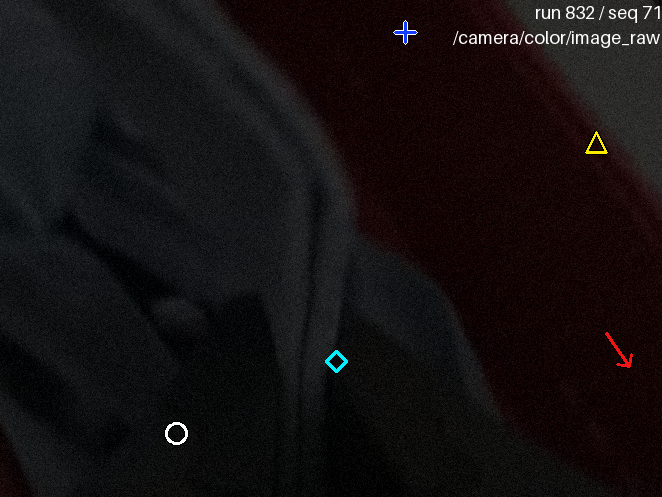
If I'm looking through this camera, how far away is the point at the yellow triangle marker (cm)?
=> about 55.5 centimetres
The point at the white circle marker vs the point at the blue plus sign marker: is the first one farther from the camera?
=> nope
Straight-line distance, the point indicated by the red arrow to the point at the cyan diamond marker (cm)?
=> about 54.0 centimetres
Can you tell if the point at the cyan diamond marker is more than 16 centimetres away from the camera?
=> nope
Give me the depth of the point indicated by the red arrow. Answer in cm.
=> about 58.5 centimetres
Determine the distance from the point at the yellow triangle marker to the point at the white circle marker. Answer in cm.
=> about 52.5 centimetres
